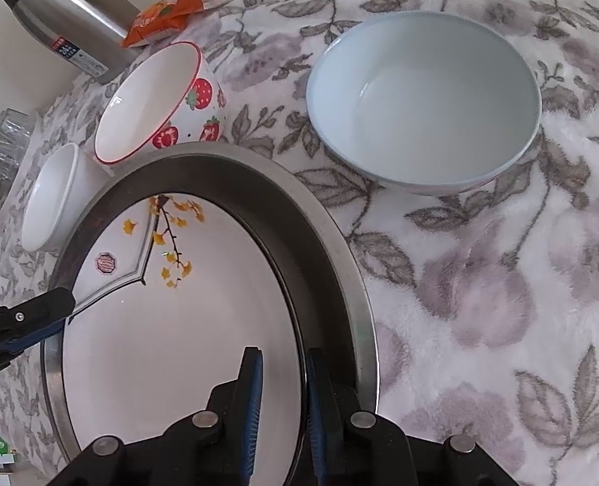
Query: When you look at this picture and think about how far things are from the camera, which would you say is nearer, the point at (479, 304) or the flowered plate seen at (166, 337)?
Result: the point at (479, 304)
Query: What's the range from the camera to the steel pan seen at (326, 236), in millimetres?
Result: 122 mm
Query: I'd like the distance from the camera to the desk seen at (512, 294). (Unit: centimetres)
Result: 13.7 cm
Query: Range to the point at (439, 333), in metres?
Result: 0.147 m
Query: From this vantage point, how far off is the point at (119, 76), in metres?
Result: 0.379 m
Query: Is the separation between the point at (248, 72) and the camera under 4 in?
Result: no
